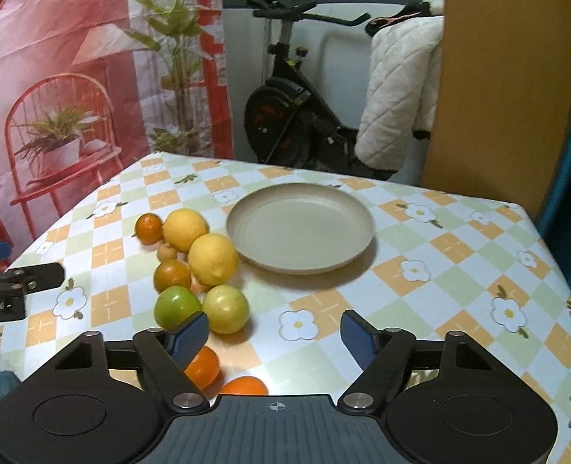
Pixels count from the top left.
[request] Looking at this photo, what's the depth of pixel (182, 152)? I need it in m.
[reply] Approx. 1.115 m
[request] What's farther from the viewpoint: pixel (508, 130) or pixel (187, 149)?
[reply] Pixel (187, 149)
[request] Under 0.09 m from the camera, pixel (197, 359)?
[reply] No
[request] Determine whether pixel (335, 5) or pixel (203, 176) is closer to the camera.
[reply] Pixel (203, 176)
